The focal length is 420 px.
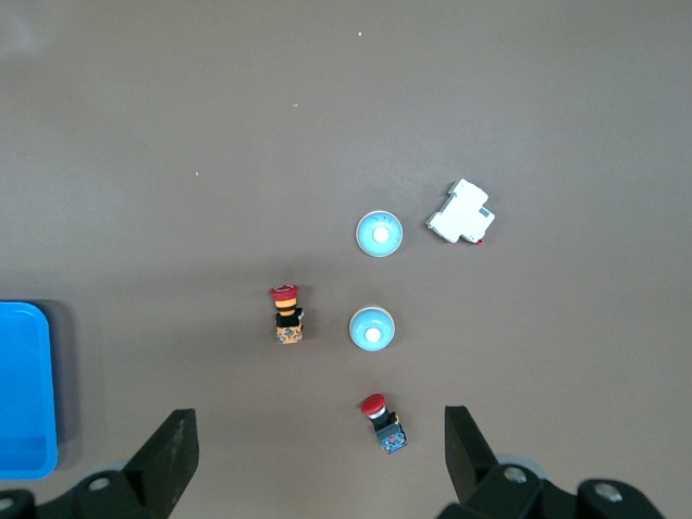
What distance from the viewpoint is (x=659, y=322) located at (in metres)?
0.598

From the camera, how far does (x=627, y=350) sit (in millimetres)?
604

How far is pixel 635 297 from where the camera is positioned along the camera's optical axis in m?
0.595

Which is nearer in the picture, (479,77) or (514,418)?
(479,77)

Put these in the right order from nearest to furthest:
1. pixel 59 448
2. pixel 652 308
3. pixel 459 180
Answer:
pixel 459 180
pixel 652 308
pixel 59 448

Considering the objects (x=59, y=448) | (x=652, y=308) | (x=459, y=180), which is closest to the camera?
(x=459, y=180)

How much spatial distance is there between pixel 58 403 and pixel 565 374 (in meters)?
0.759

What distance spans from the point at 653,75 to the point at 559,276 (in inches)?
11.67

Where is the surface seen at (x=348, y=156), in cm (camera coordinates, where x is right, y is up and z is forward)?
(0.4, 14.3, 58.5)

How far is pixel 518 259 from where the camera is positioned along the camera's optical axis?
0.594m

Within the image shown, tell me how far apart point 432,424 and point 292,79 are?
0.534 meters

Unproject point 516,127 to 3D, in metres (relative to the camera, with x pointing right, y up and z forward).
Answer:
(0.233, 0.181, 0.574)

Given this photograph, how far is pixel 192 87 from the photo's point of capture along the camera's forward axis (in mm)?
579

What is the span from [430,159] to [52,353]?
0.622 meters

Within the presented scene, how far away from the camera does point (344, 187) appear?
59.0 cm

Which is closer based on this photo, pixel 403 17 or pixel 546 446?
pixel 403 17

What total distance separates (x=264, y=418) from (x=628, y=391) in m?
0.539

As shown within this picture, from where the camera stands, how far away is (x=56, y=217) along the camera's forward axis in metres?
0.603

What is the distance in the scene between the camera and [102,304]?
0.615 meters

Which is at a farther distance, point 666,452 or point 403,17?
point 666,452

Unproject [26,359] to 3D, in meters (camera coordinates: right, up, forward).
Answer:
(-0.475, -0.149, 0.622)

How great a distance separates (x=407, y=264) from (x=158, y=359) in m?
0.393

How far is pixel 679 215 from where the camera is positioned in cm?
58.1
